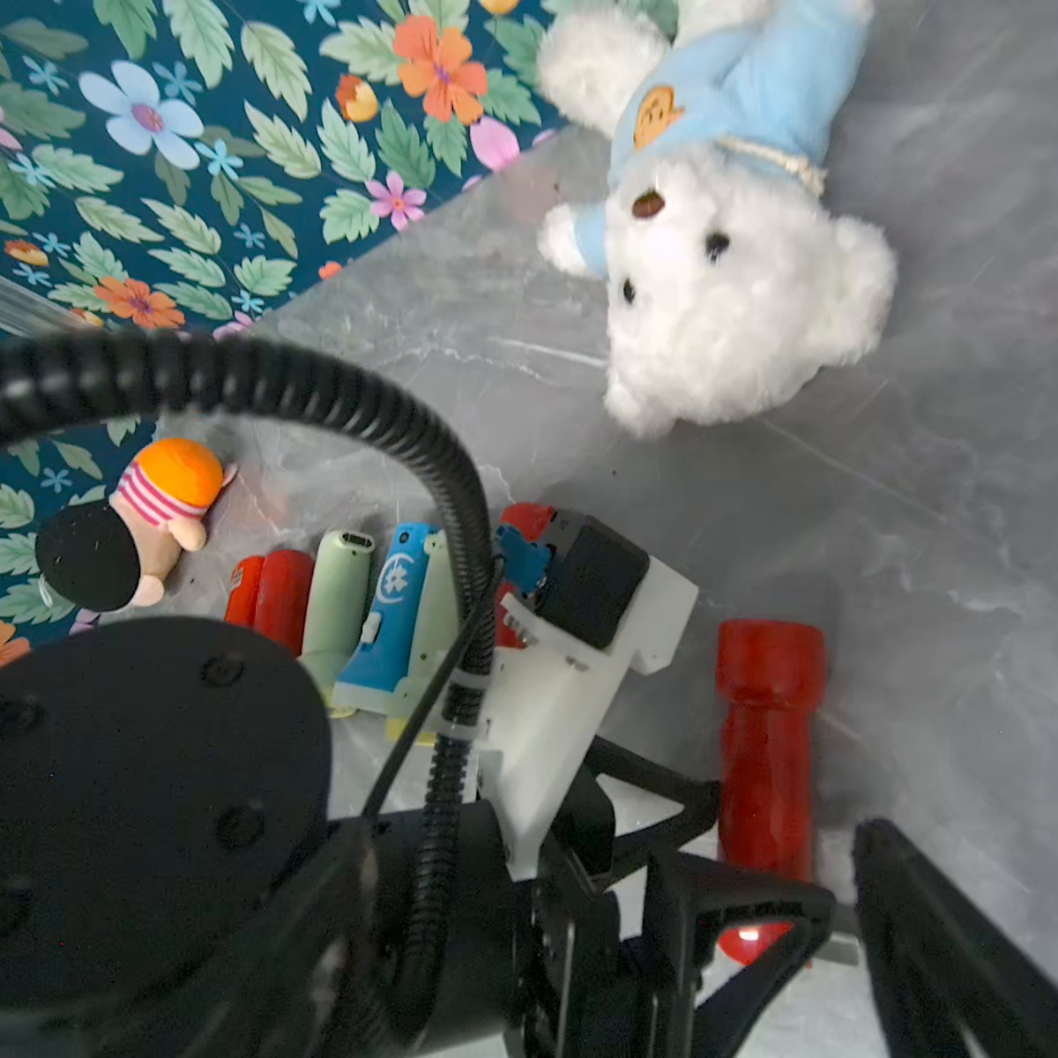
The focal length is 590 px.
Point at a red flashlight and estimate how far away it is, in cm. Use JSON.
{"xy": [769, 651], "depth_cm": 23.7}
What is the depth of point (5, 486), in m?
0.666
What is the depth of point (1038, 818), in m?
0.215
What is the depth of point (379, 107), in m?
0.503
